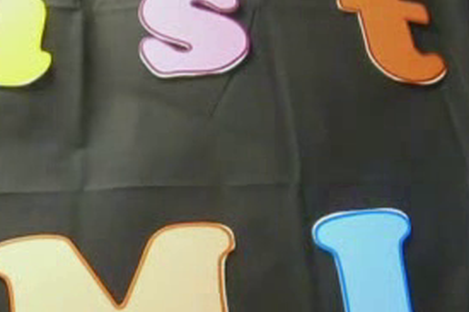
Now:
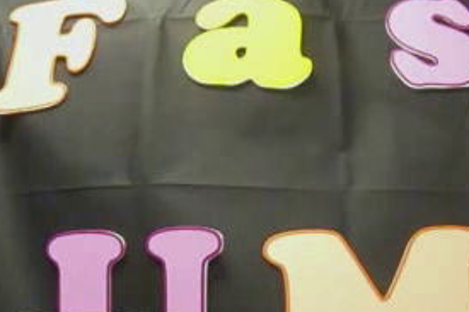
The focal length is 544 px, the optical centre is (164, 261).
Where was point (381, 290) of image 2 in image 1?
[116, 297]
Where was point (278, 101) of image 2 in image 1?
[15, 99]
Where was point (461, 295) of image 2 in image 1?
[210, 298]
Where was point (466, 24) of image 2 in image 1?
[228, 7]
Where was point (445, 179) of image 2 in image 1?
[193, 173]
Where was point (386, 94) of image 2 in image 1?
[132, 85]
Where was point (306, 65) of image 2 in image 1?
[44, 60]
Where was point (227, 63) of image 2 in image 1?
out of view
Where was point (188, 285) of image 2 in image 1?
out of view
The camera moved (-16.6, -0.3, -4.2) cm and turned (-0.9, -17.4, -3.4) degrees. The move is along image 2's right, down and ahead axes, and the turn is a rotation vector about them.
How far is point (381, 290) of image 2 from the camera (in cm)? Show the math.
In image 1: (116, 297)
Lens distortion: too large to triangulate
Estimated depth ~ 73.7 cm
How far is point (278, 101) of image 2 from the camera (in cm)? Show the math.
In image 1: (15, 99)
Lens distortion: too large to triangulate
Estimated depth ~ 85.4 cm
